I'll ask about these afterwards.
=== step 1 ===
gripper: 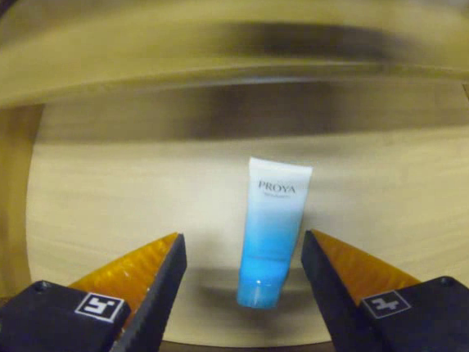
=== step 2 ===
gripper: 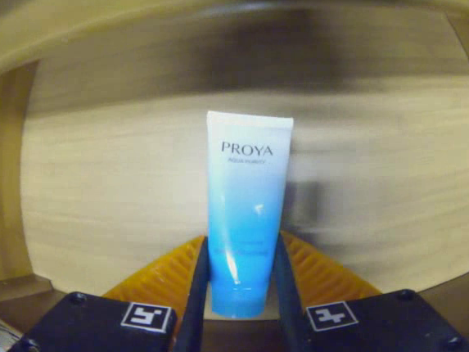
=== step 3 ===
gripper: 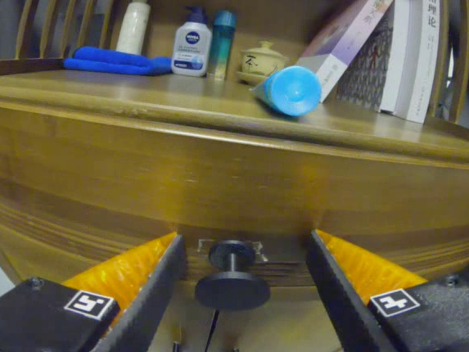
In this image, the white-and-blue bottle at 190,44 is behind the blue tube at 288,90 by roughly 0.233m.
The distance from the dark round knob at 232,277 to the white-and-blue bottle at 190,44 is 0.394m.
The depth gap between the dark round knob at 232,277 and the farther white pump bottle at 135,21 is 0.237m.
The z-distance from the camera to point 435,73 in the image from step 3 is 0.258m.
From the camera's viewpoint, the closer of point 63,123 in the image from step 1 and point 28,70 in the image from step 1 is point 28,70 in the image from step 1.
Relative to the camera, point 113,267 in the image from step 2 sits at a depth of 0.191m.
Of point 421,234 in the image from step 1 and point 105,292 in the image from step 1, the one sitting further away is point 421,234 in the image from step 1.
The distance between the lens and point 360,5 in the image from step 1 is 0.100m.
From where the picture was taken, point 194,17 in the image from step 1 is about 0.106m away.
